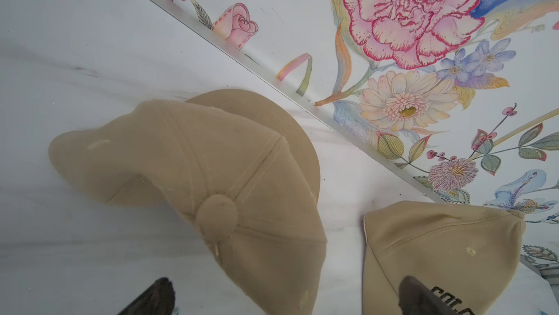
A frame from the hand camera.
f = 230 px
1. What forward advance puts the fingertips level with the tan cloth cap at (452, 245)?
11.0 centimeters
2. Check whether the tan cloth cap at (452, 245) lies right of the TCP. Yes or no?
yes
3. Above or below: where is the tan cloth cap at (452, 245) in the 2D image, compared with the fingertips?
above
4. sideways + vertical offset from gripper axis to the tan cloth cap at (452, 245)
16.7 centimeters to the right, then 9.0 centimeters down
